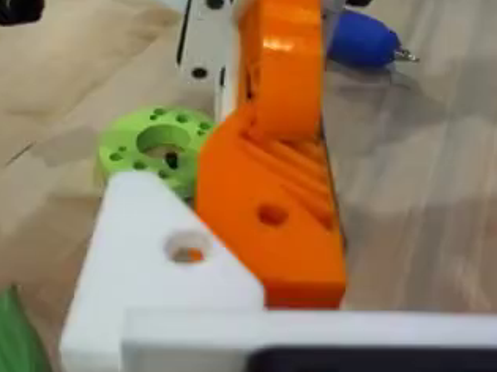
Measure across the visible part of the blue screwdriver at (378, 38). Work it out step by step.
Real size ≈ 4.1 cm
Endpoints: (368, 66), (384, 23)
Size in pixels = √((384 - 368)² + (66 - 23)²) = 46 px
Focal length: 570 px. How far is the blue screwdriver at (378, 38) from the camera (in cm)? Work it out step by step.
Distance = focal length × real size / size in pixels = 570 × 4.1 / 46 = 50.8 cm
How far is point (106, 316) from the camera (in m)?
0.117
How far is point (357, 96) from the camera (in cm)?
50.3
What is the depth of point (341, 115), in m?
0.478
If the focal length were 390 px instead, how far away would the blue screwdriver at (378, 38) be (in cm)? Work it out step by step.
Distance = focal length × real size / size in pixels = 390 × 4.1 / 46 = 34.8 cm
